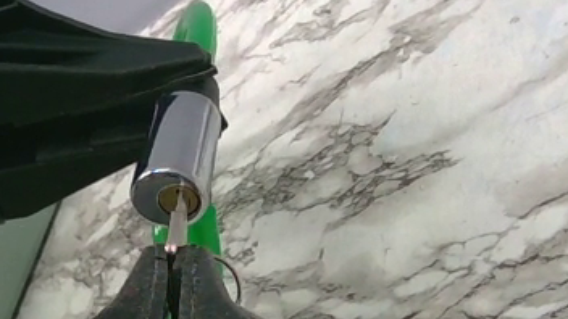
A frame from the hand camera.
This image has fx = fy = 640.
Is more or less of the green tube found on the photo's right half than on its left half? less
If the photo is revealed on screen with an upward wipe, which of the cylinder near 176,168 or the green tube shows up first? the cylinder
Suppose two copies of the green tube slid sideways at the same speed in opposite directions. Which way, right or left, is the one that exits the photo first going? left
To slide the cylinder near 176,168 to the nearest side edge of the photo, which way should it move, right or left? left
